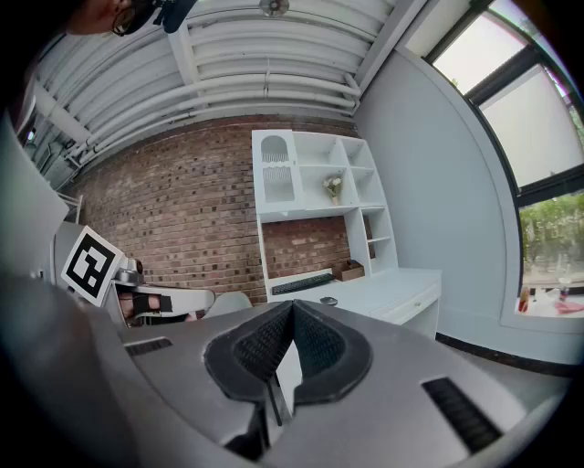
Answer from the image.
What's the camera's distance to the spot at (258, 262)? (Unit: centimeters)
about 105.8cm
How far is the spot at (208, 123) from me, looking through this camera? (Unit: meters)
about 1.140m
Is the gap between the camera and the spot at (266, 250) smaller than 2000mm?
yes
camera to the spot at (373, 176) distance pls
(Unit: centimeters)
about 104.9cm
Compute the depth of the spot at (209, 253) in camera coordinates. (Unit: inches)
about 39.2in
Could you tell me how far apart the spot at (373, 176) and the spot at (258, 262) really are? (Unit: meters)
about 1.211m
